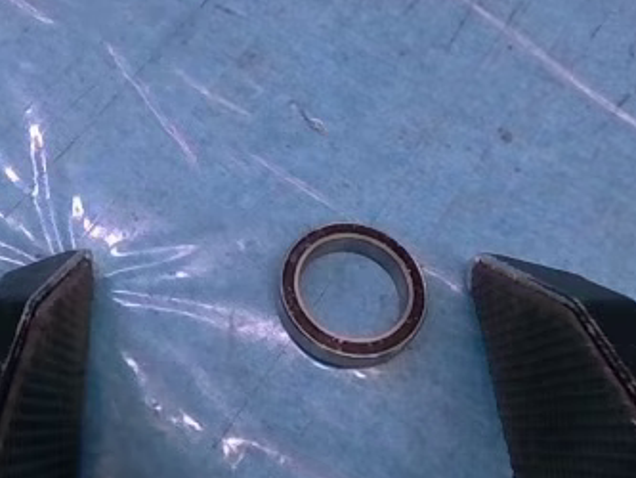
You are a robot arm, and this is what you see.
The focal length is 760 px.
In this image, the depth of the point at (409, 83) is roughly 5.3 in.
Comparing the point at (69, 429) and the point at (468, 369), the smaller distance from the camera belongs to the point at (69, 429).
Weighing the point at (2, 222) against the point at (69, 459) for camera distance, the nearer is the point at (69, 459).
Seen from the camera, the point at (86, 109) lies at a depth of 4.6 in.
